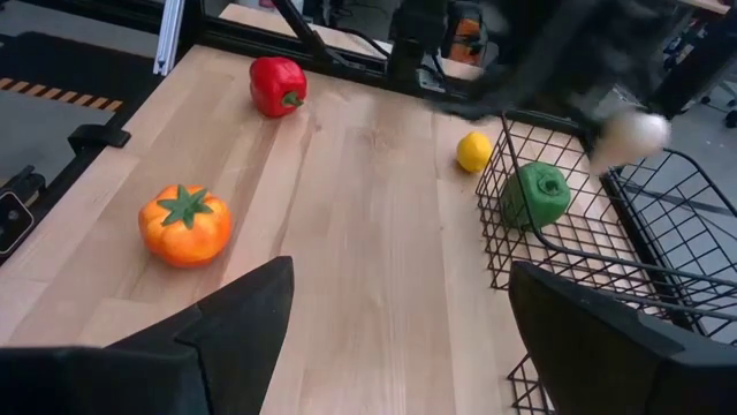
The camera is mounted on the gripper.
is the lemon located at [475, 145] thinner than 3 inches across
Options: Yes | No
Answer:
Yes
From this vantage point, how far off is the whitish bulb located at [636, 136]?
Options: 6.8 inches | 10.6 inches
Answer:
10.6 inches
